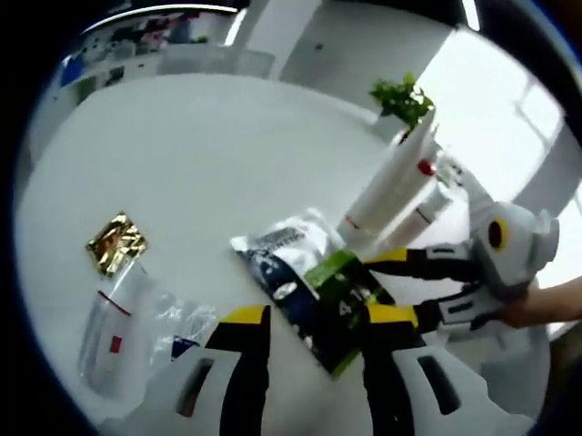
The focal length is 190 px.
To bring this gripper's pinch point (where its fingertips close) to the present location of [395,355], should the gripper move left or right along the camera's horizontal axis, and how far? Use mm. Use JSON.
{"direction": "right", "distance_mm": 34}

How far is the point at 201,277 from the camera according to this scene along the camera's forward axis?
5.59 inches

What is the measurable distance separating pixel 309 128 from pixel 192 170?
0.346m

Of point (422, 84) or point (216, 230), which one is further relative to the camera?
point (422, 84)

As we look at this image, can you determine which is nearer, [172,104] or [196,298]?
[196,298]

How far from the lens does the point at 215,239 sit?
0.171 m

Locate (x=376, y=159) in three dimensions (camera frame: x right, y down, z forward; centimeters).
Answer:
(19.3, -18.6, 51.5)

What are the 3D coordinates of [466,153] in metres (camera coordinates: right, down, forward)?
(1.730, -0.775, 1.486)

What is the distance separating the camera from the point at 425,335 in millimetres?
188

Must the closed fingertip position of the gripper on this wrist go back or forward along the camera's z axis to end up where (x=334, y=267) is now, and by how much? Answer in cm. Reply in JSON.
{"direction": "forward", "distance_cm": 7.8}

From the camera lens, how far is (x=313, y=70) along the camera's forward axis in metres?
1.727

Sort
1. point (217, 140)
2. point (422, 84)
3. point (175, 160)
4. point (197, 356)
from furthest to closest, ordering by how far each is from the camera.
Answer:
point (422, 84), point (217, 140), point (175, 160), point (197, 356)

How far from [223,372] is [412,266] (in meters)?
0.183

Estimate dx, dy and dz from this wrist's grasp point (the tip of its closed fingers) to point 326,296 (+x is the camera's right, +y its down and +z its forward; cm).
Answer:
(1.8, 2.0, 5.1)

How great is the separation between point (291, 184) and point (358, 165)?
0.730 feet

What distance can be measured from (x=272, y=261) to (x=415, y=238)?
17.6 centimetres

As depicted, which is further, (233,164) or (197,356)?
(233,164)

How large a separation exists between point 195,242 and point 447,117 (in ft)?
8.065

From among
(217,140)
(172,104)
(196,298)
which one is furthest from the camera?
(172,104)

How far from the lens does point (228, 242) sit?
175 millimetres

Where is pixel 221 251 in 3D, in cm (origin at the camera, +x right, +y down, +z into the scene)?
(-8.2, 2.6, 16.6)

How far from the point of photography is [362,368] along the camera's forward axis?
5.52 inches

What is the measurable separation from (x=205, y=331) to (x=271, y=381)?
0.065 metres

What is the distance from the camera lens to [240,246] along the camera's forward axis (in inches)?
6.85

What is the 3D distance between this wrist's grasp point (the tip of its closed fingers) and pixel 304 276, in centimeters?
5.7

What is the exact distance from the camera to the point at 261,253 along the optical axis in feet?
0.585

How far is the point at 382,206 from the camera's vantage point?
0.648 ft
